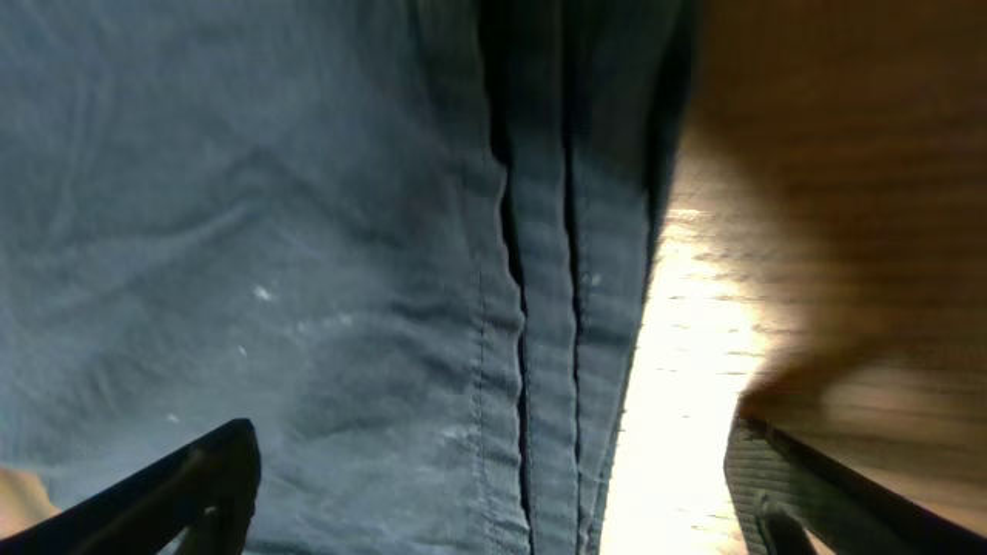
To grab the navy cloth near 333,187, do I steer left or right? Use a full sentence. With respect to the fingers, the navy cloth near 333,187 is located on the left.
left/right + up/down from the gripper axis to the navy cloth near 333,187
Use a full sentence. To line the gripper up with the navy cloth near 333,187 in its own frame, it should move 35 mm left and 42 mm up.
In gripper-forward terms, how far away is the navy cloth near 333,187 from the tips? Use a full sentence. The approach-axis offset between the TCP and the navy cloth near 333,187 is 39 mm.
